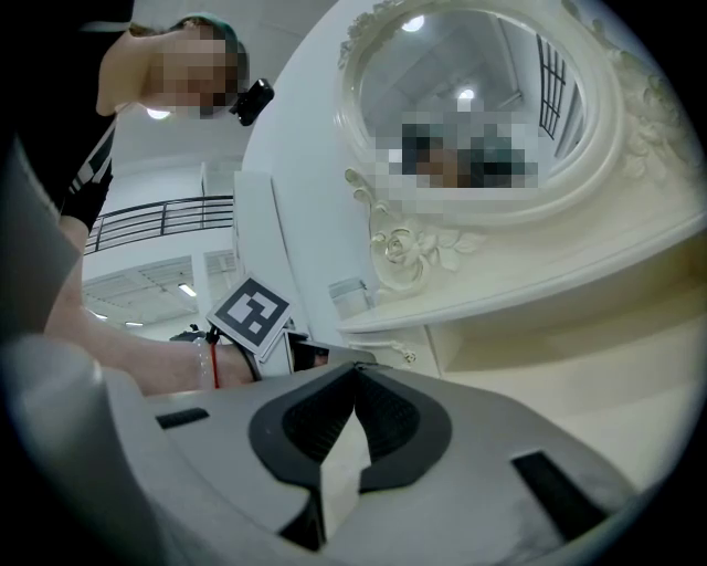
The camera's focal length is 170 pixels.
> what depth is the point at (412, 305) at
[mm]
Approximately 242 millimetres
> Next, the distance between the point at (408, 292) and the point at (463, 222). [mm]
Approximately 159 millimetres
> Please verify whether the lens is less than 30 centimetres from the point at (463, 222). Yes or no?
Yes
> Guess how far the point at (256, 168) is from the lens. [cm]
Approximately 137 centimetres
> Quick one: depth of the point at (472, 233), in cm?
Approximately 21 centimetres
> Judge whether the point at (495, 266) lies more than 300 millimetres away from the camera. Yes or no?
No
